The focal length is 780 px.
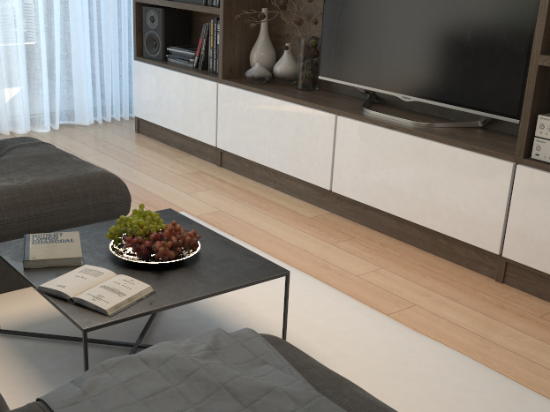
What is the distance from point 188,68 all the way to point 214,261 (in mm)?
2651

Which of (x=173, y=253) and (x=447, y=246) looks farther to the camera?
(x=447, y=246)

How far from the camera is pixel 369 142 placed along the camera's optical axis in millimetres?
3690

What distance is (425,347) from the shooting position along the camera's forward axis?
8.83 ft

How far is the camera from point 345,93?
4230mm

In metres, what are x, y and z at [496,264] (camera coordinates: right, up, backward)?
(0.91, -0.24, -3.28)

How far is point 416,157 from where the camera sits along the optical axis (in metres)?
3.48

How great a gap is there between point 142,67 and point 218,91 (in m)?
0.88

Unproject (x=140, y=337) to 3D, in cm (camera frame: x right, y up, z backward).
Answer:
(-45, -44, -261)

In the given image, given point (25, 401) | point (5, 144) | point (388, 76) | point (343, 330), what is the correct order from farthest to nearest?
1. point (388, 76)
2. point (5, 144)
3. point (343, 330)
4. point (25, 401)

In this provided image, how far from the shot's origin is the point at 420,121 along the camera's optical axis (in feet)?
12.0

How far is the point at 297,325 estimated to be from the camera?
2.79 m

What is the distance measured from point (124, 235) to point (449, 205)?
1509 mm

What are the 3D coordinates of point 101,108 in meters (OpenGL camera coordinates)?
(-1.25, 0.70, -5.58)

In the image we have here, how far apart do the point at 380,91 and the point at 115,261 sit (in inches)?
74.3

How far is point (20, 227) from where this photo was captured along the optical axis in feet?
9.37

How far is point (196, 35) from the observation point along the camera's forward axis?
17.2 ft

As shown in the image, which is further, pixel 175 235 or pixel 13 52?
pixel 13 52

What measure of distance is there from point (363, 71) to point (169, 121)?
5.20ft

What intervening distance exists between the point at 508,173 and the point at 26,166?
6.31 ft

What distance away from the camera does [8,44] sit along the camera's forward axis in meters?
5.02

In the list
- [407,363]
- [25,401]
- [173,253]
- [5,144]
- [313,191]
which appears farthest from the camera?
[313,191]

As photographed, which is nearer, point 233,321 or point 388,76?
point 233,321
